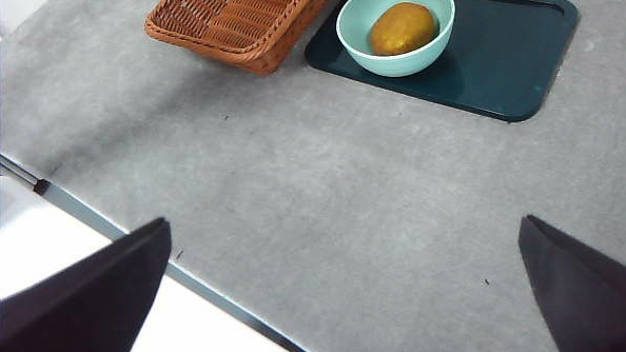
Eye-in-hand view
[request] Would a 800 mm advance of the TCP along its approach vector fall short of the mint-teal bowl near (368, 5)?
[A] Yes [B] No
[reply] [B] No
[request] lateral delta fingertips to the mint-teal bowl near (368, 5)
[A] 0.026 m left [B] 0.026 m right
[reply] [B] 0.026 m right
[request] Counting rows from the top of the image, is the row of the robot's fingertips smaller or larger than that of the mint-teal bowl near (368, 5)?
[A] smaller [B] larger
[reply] [B] larger
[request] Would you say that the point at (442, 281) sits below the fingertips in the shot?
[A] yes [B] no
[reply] [A] yes
